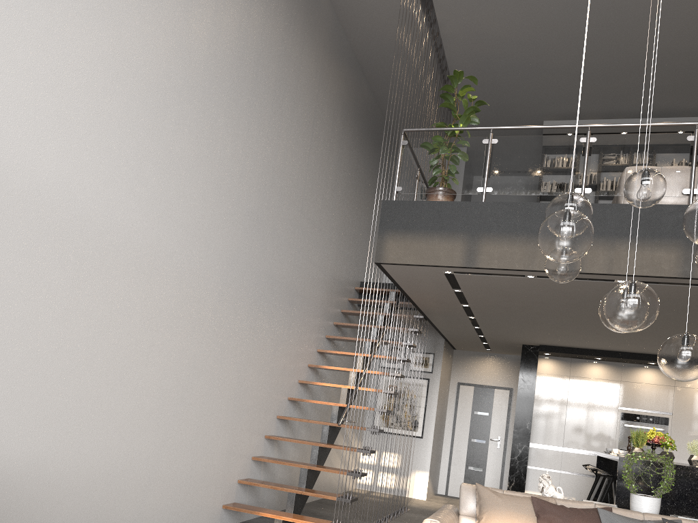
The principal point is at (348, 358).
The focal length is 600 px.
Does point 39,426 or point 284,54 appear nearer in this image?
point 39,426

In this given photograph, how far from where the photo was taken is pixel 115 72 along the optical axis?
379 cm

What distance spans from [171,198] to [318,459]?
3.04 metres

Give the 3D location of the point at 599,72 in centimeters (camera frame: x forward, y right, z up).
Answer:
(763, 320, 366)

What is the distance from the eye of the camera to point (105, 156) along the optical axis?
377 cm

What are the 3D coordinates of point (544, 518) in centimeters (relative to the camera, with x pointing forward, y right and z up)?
(414, 136, -111)

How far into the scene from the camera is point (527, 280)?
5.46 meters

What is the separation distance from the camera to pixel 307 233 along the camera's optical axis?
22.9 feet

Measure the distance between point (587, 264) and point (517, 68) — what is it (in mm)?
4105

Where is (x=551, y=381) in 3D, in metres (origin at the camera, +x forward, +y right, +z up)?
(9.43, 3.21, -0.37)

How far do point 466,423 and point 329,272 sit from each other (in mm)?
4441

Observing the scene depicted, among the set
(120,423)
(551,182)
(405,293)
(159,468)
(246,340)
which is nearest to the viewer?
(120,423)

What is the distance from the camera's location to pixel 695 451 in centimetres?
609

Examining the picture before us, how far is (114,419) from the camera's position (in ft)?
13.4

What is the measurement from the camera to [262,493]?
6.48 m

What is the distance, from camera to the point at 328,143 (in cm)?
732

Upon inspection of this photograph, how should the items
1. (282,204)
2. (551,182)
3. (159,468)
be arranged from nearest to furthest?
(159,468) → (551,182) → (282,204)

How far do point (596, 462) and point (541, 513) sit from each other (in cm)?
552

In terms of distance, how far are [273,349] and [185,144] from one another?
245 centimetres

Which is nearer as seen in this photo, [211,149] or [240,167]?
[211,149]

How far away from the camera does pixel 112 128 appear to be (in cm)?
381

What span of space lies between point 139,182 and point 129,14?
1.04 meters

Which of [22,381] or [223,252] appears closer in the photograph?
[22,381]
